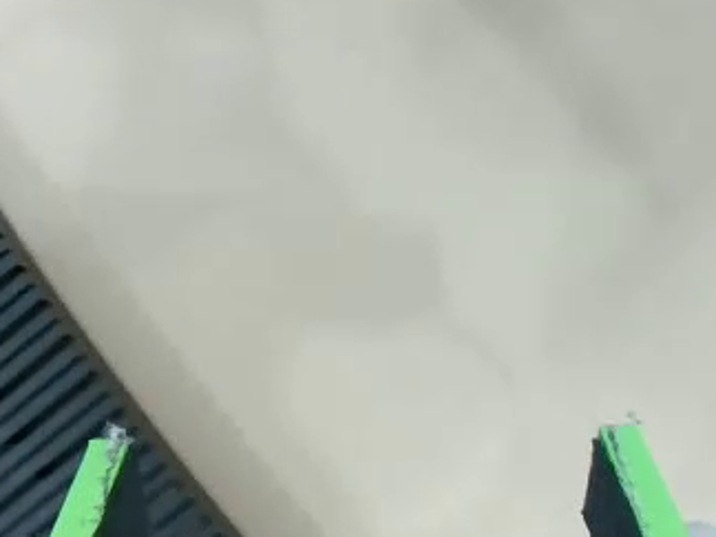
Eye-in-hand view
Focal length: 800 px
From the table near (504, 127), how far is the spot at pixel (354, 153)?
Answer:
6.0cm.
Quick one: depth of the spot at pixel (317, 1)?
Answer:
30.5cm.
Report the depth value at the table near (504, 127).
Answer:
30.4cm.
Estimate the distance that separates the spot at pixel (387, 321) and the spot at pixel (27, 180).
Answer:
14.9cm.
Distance, the spot at pixel (436, 352) to the spot at pixel (701, 487)?
Answer:
12.4cm.
What's the depth to the spot at pixel (387, 321)?
Answer:
29.5cm.
